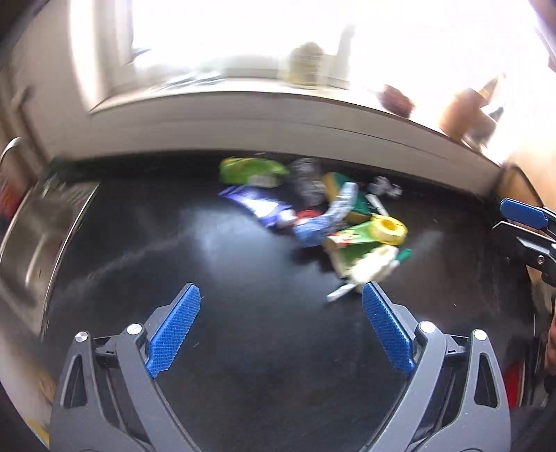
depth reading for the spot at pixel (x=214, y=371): 216mm
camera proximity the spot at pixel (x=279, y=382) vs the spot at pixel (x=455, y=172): the spot at pixel (x=279, y=382)
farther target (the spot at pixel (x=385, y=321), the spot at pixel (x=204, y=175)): the spot at pixel (x=204, y=175)
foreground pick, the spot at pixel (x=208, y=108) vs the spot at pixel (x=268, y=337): the spot at pixel (x=268, y=337)
